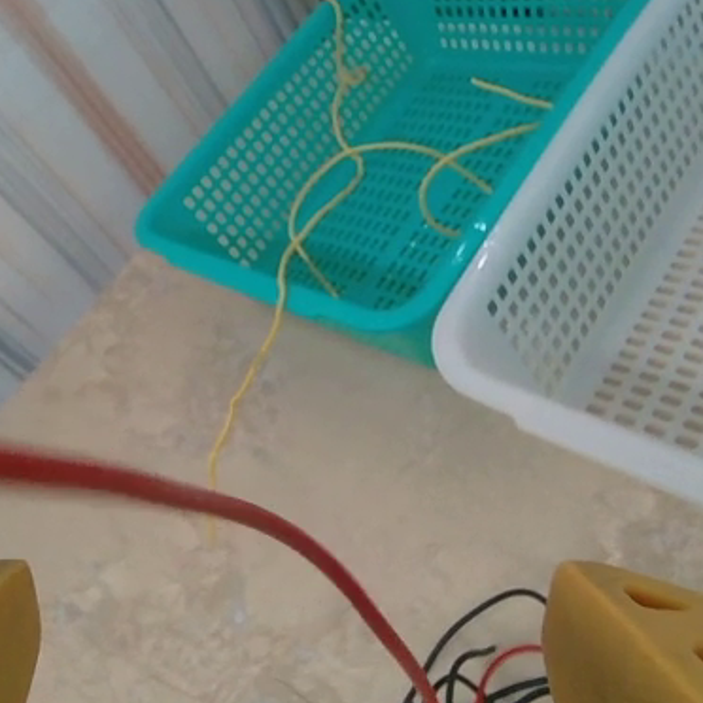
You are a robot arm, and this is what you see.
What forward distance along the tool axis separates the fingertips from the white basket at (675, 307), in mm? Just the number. 313
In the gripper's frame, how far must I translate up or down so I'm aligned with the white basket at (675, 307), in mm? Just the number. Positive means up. -106
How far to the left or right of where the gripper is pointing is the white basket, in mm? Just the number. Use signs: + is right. +215
